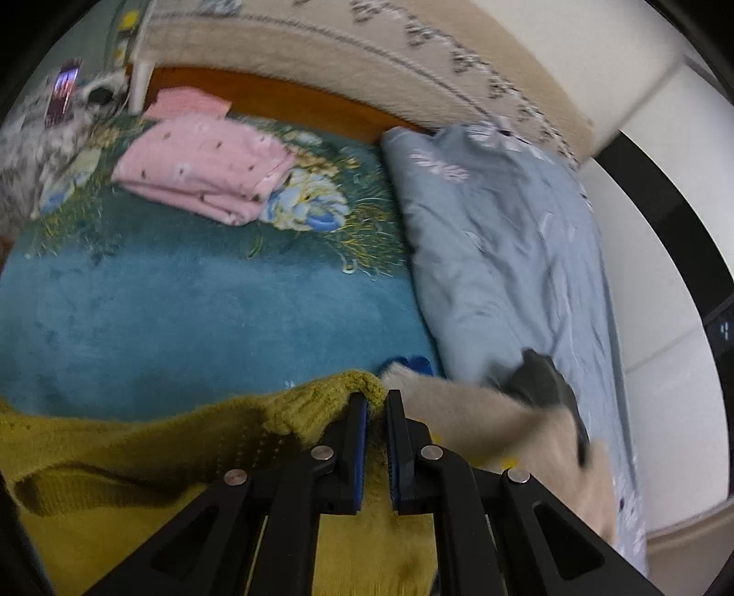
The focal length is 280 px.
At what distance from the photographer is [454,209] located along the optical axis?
580 mm

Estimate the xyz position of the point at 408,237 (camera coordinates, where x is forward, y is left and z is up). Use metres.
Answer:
(0.520, -0.071, 0.160)

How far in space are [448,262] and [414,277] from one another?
73 millimetres

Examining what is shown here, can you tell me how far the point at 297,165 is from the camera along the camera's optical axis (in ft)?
1.820

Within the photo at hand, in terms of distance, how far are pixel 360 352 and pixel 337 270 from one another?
0.145 m

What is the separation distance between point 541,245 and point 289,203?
0.539 m

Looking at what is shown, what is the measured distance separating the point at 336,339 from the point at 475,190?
19.80 inches

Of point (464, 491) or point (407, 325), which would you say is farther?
point (407, 325)

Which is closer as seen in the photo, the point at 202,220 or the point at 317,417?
the point at 317,417

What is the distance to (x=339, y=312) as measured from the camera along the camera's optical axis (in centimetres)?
41.9

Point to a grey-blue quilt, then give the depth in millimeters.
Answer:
(504, 257), 540 millimeters

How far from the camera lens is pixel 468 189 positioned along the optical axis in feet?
2.003

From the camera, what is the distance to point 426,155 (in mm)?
635

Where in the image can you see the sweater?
[137,454]

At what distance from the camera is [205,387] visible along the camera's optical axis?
278 millimetres

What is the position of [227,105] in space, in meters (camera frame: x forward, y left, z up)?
(0.494, 0.367, 0.552)

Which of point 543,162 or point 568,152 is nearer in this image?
point 543,162

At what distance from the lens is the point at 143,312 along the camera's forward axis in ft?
0.893

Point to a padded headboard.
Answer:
(367, 51)

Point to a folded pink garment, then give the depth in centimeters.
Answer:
[202,170], 33.8 centimeters

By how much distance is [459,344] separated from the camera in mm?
428
